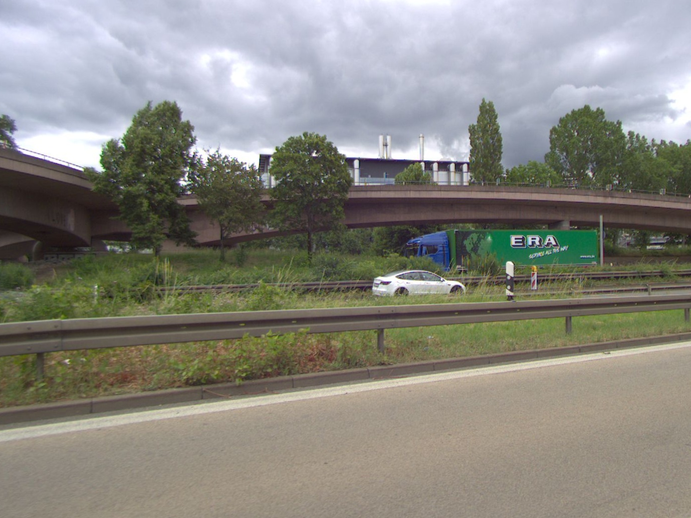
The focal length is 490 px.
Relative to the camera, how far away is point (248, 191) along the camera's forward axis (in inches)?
1810

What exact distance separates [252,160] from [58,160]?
1421 centimetres

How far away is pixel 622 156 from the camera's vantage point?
215 feet

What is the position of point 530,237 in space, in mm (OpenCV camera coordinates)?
(14206, -1635, 36831)

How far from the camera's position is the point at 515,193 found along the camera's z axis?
47330 millimetres

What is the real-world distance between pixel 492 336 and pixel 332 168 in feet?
129

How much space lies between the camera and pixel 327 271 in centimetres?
2502

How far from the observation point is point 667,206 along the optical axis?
50.8 metres

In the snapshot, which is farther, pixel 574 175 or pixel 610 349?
pixel 574 175

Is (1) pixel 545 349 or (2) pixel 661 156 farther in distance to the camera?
(2) pixel 661 156

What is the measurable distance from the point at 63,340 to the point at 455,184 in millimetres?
45105

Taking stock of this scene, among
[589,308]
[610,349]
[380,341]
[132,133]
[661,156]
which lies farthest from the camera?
[661,156]

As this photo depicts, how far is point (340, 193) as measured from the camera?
42.5 meters

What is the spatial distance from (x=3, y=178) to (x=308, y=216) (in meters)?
22.5

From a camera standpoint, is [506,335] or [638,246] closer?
[506,335]

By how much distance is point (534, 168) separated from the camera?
65.2m

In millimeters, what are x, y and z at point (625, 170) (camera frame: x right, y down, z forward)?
(39166, -11885, 65926)

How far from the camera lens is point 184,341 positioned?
6822mm

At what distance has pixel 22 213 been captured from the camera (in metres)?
40.5

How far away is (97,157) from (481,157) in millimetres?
44323

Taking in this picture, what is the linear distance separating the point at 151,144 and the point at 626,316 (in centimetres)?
3757

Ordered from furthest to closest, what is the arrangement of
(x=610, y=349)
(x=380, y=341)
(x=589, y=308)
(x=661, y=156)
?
(x=661, y=156), (x=589, y=308), (x=610, y=349), (x=380, y=341)

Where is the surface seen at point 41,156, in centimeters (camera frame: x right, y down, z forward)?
(-2112, -686, 3592)
